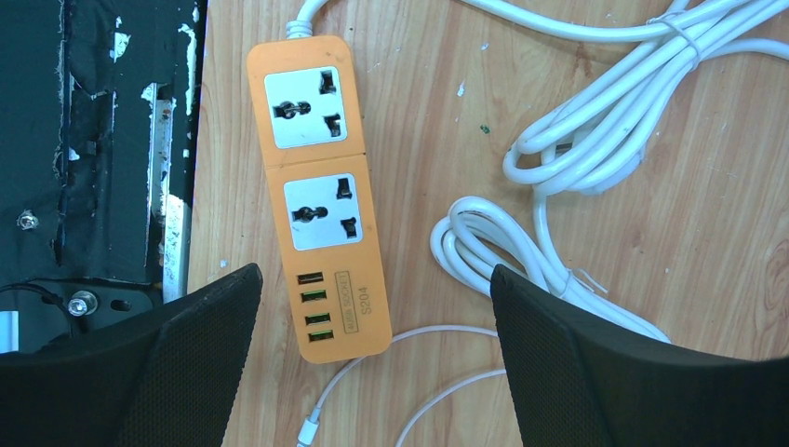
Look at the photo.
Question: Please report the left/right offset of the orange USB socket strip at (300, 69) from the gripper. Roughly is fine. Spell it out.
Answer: four centimetres to the left

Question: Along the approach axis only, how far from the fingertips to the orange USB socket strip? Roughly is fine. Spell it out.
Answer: nine centimetres

